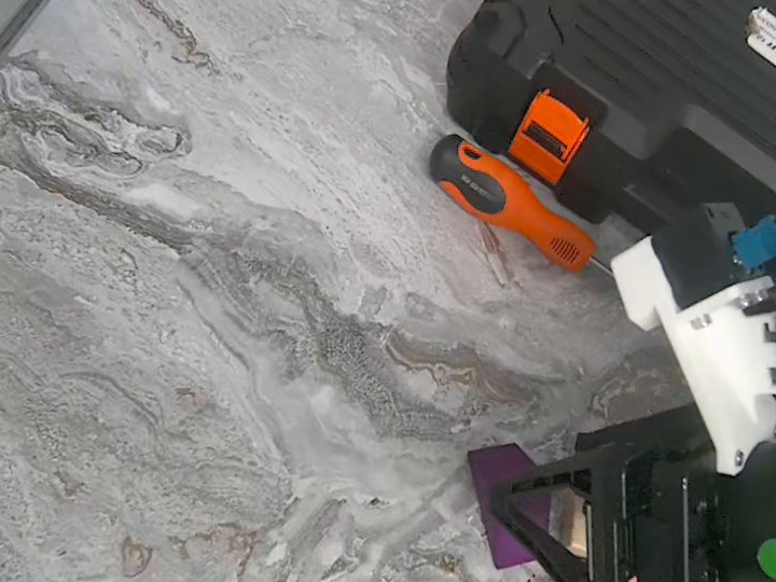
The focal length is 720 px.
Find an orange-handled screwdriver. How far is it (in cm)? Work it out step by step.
Position in the image: (476, 178)
Opposite edges: (431, 155), (594, 250)
Size in the image = sqrt((594 - 431)**2 + (250 - 155)**2) = 189 px
Actual size ~ 10.9 cm
Depth = focal length * actual size / size in the image = 720 * 10.9 / 189 = 41.5 cm
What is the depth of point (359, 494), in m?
0.36
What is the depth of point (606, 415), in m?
0.41
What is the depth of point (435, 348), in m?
0.40
